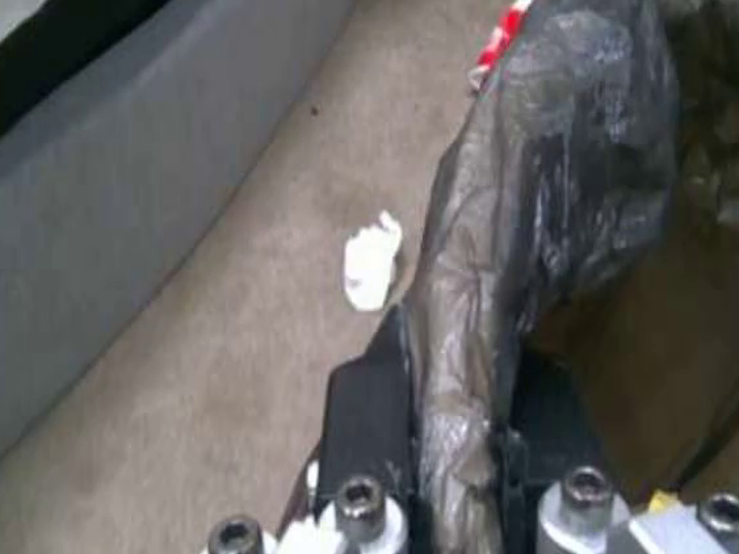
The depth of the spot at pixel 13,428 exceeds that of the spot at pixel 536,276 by 41.4 centimeters.
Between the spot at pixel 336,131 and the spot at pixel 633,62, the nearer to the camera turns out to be the spot at pixel 633,62.
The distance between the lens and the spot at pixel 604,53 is 13.4 centimeters.
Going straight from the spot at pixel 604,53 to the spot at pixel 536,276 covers 4.0 centimeters.
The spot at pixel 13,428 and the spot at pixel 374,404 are 52.1 centimeters apart.
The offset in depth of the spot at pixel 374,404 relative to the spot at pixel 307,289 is -53.2 centimeters.
